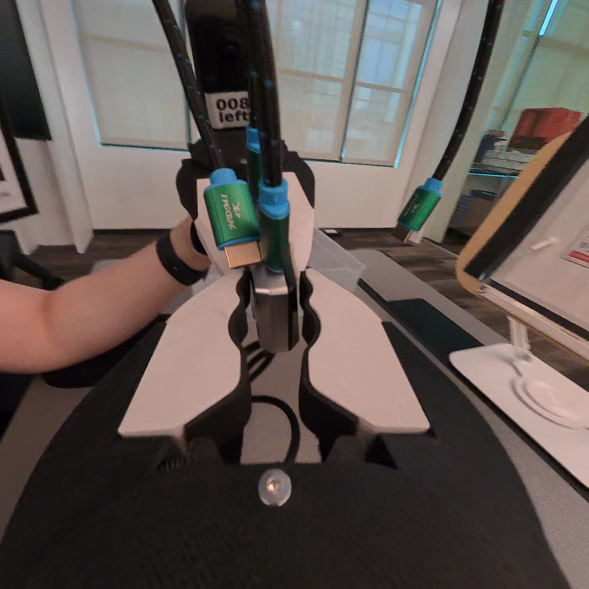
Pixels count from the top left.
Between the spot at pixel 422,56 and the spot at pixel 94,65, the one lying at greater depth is the spot at pixel 422,56.
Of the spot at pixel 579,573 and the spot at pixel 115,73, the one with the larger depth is the spot at pixel 115,73.
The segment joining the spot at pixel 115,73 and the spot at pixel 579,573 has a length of 10.3ft.
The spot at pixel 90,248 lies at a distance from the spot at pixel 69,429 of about 9.2ft.
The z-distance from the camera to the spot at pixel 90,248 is 7.5ft.
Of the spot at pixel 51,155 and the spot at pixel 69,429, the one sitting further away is the spot at pixel 51,155.
